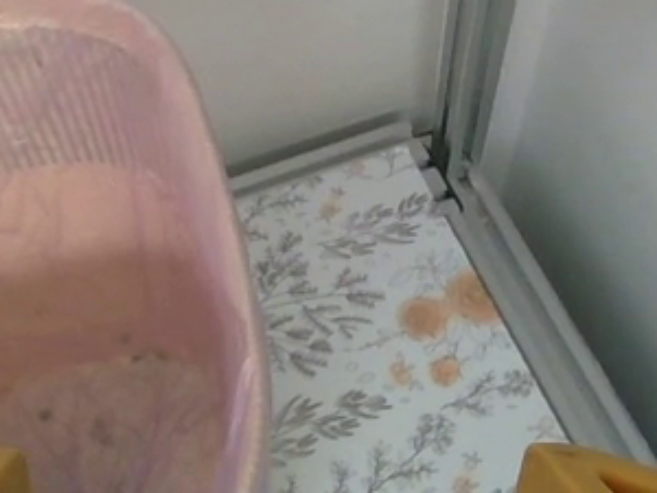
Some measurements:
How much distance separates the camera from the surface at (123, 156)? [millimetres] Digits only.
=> 356
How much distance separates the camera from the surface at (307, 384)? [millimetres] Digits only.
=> 546
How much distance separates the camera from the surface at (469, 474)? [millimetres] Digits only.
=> 518
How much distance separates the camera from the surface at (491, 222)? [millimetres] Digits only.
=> 641
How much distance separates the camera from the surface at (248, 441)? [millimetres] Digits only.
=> 222
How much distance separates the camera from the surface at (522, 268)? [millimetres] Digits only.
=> 619
